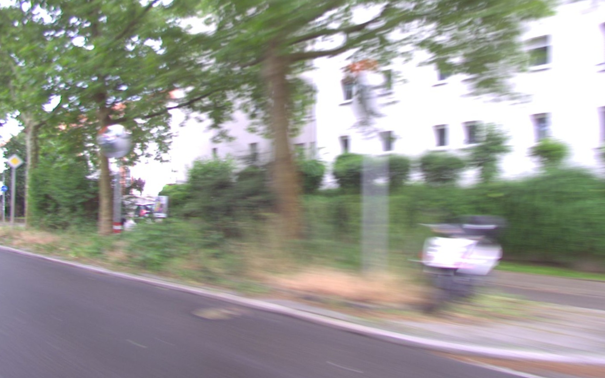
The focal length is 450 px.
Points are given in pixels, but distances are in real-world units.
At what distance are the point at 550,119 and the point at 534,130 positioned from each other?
0.62m

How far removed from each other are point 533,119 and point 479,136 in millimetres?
1912

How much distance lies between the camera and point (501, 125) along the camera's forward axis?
16.2 m

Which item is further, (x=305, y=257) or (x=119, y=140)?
(x=119, y=140)

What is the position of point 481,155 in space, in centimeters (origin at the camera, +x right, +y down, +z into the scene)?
(547, -98, 1351)

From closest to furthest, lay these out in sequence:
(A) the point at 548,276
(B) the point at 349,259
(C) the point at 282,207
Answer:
(B) the point at 349,259 < (C) the point at 282,207 < (A) the point at 548,276

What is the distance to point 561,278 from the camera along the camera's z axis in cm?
964

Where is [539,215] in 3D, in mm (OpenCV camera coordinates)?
(5848, 631, 10851)

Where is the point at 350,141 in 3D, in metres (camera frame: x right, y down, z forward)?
(2.58, -2.48, 24.03)

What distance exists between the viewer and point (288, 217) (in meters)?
8.30

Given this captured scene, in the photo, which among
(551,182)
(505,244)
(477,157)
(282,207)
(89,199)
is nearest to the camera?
(282,207)

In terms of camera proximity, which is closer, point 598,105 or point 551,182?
point 551,182

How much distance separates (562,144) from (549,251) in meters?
3.42

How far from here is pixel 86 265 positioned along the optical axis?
10.2 meters

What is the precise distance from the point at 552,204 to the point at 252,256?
290 inches

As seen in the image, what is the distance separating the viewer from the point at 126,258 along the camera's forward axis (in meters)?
9.71

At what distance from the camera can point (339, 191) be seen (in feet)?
56.1

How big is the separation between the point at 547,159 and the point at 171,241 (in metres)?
10.5

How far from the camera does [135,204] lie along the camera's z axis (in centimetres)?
1571

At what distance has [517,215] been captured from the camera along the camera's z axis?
11288mm

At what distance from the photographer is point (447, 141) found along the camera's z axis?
17.5 metres

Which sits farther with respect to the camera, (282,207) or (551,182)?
(551,182)

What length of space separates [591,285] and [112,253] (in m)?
10.7
